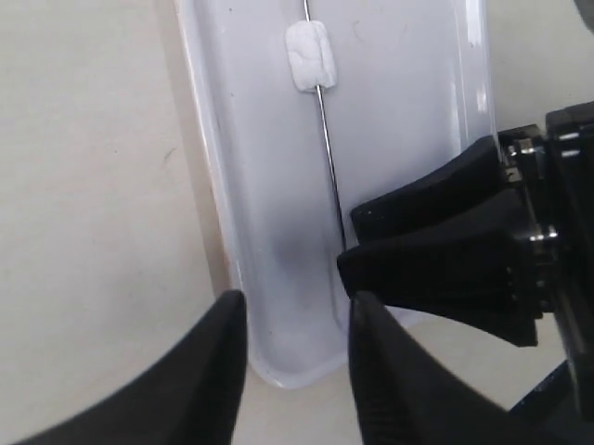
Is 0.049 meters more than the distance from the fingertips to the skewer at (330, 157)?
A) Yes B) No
B

